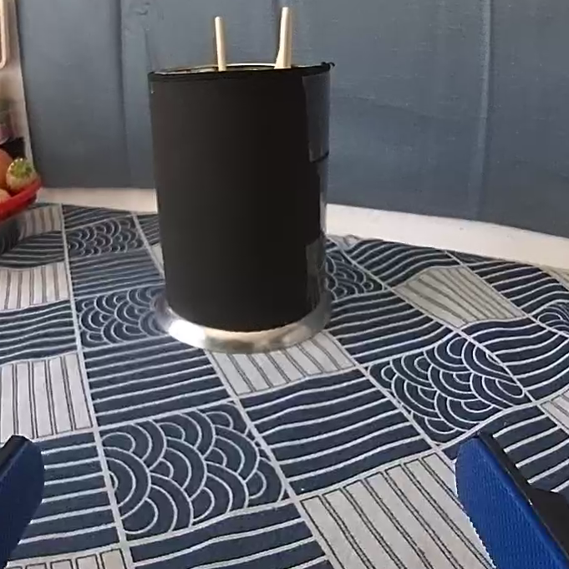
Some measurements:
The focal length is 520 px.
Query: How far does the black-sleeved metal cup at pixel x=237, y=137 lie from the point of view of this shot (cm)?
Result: 25.1cm
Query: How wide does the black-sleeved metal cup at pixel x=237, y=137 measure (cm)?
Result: 9.5cm
